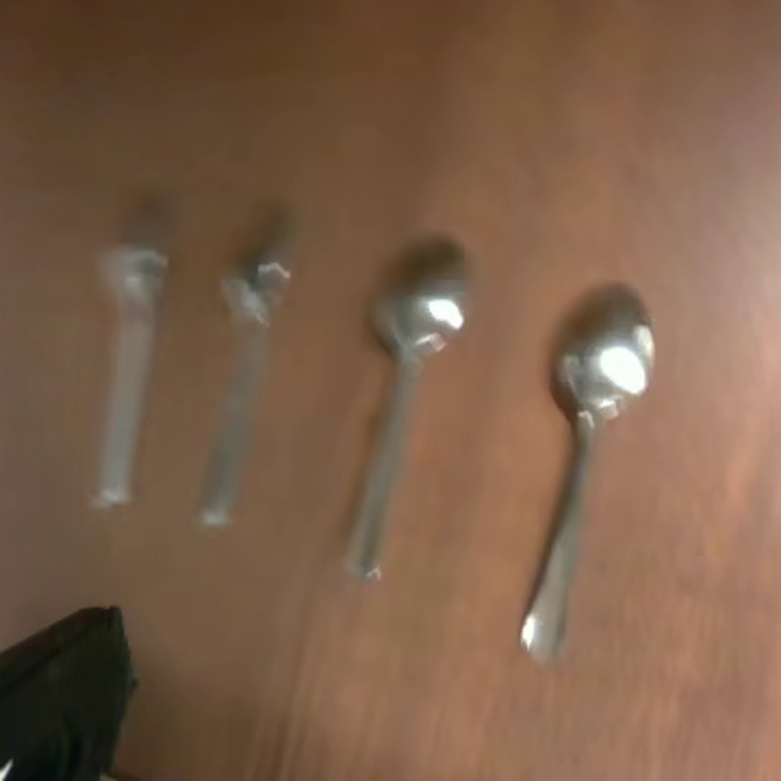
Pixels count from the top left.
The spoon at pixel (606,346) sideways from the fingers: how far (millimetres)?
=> Looks like 74 millimetres right.
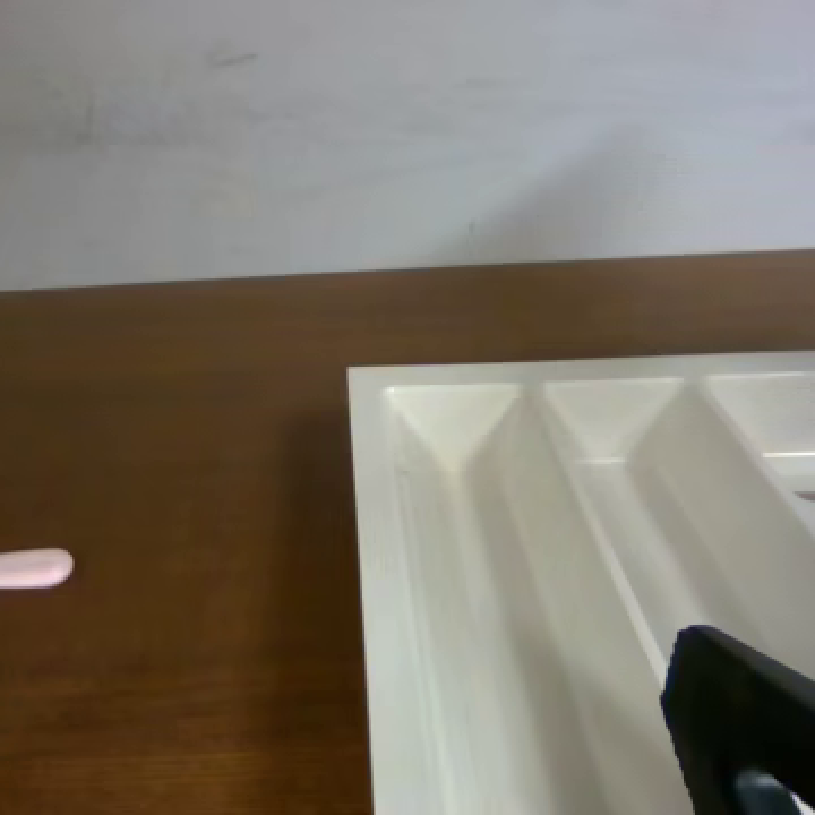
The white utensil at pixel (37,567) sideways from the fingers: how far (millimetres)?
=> Looks like 133 millimetres left.
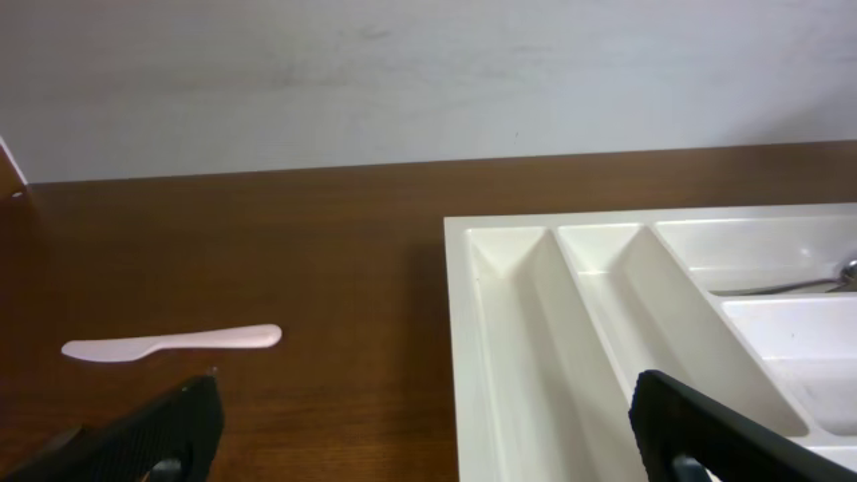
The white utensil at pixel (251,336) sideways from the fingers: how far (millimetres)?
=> Looks like 141 millimetres left.
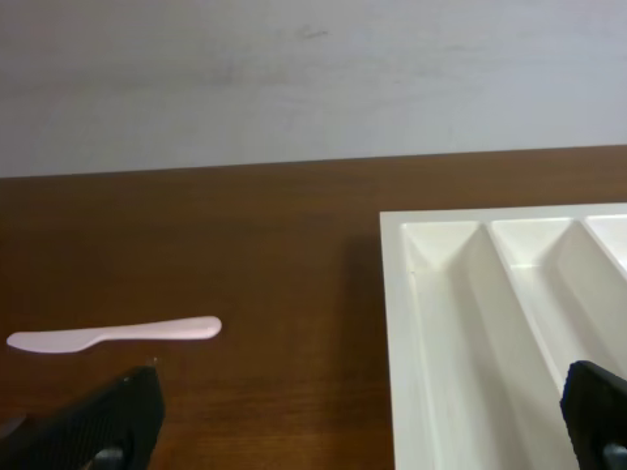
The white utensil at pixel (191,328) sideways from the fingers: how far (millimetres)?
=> Looks like 141 millimetres left.
